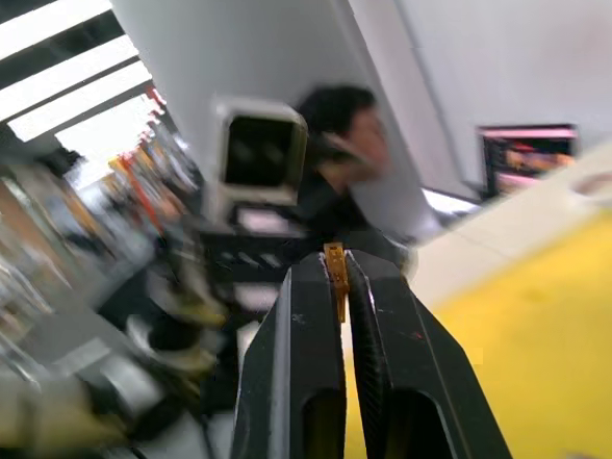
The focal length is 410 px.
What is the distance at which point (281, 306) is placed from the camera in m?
0.074

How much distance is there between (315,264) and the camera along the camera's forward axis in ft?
0.294

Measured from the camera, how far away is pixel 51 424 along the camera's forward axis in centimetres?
28.9

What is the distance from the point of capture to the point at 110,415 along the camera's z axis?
328 mm

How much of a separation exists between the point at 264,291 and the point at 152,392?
218 millimetres

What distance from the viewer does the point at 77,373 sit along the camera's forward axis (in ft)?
1.106

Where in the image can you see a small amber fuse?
(333, 273)

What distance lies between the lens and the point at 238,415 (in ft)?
0.190

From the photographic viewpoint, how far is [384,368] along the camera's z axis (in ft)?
0.201

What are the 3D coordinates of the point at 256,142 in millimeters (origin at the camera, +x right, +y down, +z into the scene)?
(-26, -46, 215)

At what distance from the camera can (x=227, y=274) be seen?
18.6 cm

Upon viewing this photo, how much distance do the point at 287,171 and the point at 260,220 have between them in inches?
1.45

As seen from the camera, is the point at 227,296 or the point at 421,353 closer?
the point at 421,353

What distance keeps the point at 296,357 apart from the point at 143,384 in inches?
12.95

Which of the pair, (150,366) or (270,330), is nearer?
(270,330)

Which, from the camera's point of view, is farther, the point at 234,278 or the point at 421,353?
the point at 234,278

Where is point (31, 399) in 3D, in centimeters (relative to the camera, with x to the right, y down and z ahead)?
(-19.7, 12.2, 28.7)

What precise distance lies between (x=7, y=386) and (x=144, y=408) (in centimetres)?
10.2
